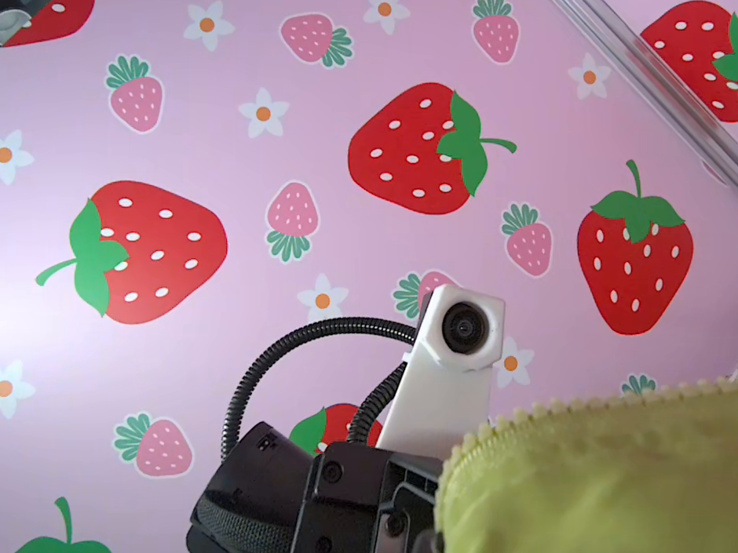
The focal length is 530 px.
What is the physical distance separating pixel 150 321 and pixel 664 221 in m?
0.700

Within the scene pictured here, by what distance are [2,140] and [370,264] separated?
1.583 feet

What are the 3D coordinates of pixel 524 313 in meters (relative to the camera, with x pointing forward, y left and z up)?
(0.692, -0.215, -0.047)

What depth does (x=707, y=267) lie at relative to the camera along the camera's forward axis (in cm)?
68.5

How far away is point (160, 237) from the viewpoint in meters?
0.723

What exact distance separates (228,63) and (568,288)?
0.537 m

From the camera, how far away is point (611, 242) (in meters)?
0.693

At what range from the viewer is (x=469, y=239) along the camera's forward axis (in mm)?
702

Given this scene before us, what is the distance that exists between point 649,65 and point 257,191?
56.5 centimetres

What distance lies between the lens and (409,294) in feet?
2.297

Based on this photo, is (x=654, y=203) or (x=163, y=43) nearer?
(x=654, y=203)

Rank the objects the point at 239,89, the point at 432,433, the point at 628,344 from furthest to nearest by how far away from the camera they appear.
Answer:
the point at 239,89
the point at 628,344
the point at 432,433

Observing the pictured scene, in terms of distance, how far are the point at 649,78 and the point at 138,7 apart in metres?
0.699

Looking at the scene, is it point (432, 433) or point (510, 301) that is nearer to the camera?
point (432, 433)

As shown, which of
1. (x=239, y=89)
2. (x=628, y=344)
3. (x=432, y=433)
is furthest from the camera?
(x=239, y=89)

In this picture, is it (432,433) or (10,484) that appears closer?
(432,433)

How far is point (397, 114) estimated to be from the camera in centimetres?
71.8

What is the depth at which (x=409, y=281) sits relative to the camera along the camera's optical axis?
70.1cm

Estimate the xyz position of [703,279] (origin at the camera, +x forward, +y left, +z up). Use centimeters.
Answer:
(68.4, -47.6, -0.5)

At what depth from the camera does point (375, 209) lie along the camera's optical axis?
2.329ft

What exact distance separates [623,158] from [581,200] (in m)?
0.087

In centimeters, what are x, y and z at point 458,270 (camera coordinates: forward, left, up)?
(69.9, -12.4, 0.8)

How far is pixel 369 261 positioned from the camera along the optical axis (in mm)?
706
